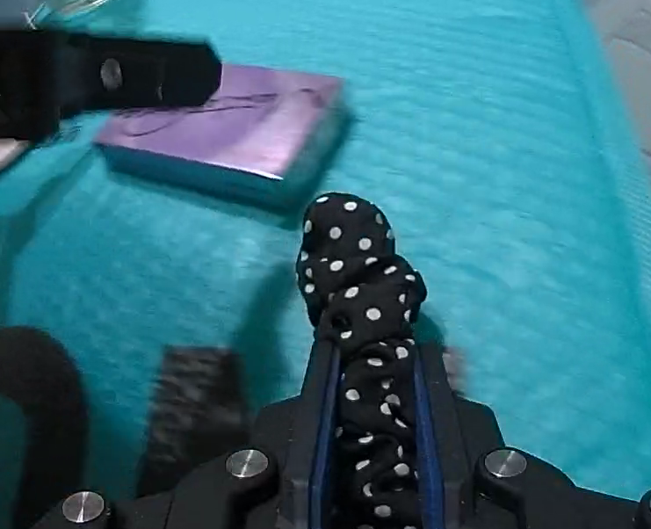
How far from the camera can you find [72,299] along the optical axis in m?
0.171

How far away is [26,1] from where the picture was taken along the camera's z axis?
0.309 metres

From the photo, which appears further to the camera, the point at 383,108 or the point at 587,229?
the point at 383,108

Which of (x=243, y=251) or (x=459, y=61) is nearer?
(x=243, y=251)

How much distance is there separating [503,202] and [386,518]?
0.099 meters

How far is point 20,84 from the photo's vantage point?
7.3 centimetres

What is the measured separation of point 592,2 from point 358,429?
374mm

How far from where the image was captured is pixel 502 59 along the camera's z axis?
0.604 feet

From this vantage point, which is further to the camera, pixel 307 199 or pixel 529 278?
pixel 307 199

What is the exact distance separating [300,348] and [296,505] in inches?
2.91

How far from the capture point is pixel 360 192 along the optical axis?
0.547ft

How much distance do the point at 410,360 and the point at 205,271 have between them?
8.0 centimetres

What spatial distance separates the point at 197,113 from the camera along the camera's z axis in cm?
17.9

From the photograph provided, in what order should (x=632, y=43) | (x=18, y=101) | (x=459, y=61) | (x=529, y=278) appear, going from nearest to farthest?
1. (x=18, y=101)
2. (x=529, y=278)
3. (x=459, y=61)
4. (x=632, y=43)

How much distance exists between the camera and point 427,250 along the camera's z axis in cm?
15.0

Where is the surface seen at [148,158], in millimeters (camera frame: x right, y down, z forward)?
(-64, -36, 183)

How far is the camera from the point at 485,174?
0.159 m

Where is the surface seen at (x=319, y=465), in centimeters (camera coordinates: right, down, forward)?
(-0.1, 3.0, 7.8)

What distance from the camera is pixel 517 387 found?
12.3 centimetres

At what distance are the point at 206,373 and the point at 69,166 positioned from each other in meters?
0.121

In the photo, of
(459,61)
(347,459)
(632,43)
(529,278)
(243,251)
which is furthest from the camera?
(632,43)

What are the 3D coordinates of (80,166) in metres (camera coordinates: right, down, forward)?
(-0.103, -0.039, 0.208)

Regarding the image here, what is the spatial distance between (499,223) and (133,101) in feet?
0.337
